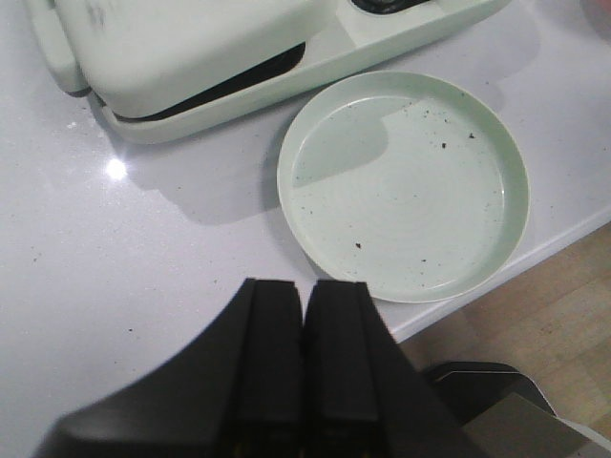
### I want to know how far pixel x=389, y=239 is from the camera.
It's 0.35 meters away.

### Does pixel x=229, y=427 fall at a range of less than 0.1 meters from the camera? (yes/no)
yes

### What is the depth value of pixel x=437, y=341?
Roughly 1.08 meters.

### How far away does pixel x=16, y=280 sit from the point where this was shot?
Looks like 0.33 meters.

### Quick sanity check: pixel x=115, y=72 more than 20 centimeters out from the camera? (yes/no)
yes

